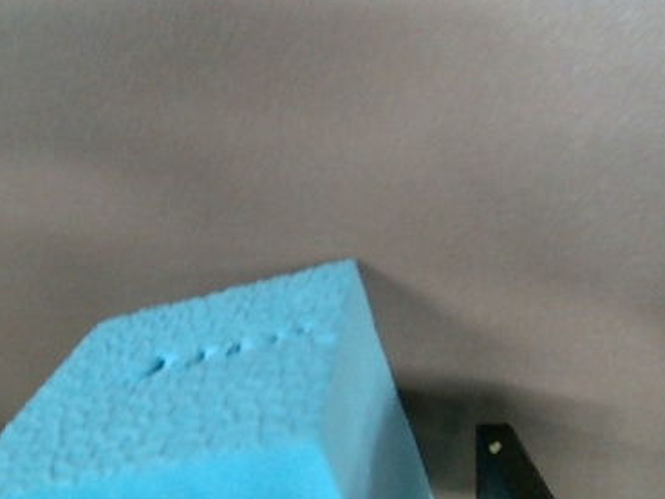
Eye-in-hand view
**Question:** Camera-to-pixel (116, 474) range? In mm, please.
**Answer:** 99

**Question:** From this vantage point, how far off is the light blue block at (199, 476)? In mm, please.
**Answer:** 98

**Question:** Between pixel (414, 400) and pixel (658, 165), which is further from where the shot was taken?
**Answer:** pixel (414, 400)

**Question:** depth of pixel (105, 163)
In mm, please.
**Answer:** 138

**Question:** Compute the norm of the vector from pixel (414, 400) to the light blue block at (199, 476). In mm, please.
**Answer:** 64

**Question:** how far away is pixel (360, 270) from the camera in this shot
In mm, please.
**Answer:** 141

